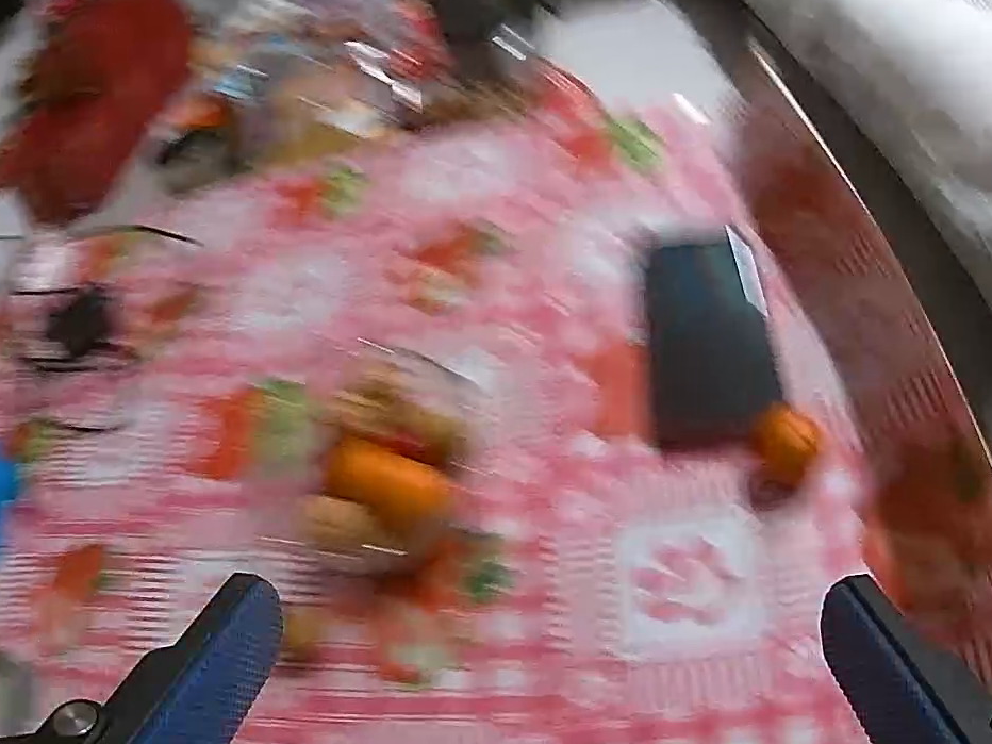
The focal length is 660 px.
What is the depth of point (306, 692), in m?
0.282
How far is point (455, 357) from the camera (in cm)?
39.7
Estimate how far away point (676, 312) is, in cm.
38.3
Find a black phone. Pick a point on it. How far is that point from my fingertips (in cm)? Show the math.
Where the fingertips would meet: pixel (556, 570), depth: about 12.9 cm
Black phone: pixel (706, 313), depth: about 38.0 cm
Ahead = object depth - fingertip depth = 38.0 - 12.9 = 25.1 cm
Right of the fingertips: about 9.1 cm
Down from the fingertips: about -8.2 cm
Straight-line distance = sqrt(ahead^2 + right^2 + down^2) = sqrt(25.1^2 + 9.1^2 + (-8.2)^2) = 27.9 cm
